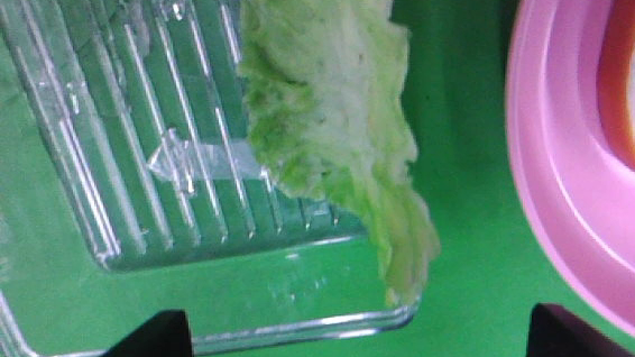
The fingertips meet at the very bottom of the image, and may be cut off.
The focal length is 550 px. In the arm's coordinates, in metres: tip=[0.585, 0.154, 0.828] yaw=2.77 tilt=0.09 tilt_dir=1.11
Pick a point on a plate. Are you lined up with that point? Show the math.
Plate: at (632, 239)
Going straight down, the gripper lands at: (355, 187)
Error right in the image ~ 0.098 m
Error up in the image ~ -0.014 m
Image right, in the arm's axes = (cos(yaw), sin(yaw)) = (cos(2.77), sin(2.77)) = (-0.932, 0.363)
Image up, in the arm's axes = (-sin(yaw), cos(yaw)) = (-0.363, -0.932)
Move = error right * image right + error up * image up = 0.098 * (-0.932, 0.363) + (-0.014) * (-0.363, -0.932) = (-0.086, 0.049) m
New position = tip + move = (0.585, 0.154) + (-0.086, 0.049) = (0.499, 0.203) m
Length of the move = sqrt((-0.086)**2 + 0.049**2) = 0.099 m
Lined up (within 0.02 m)? 0.099 >= 0.02, so no
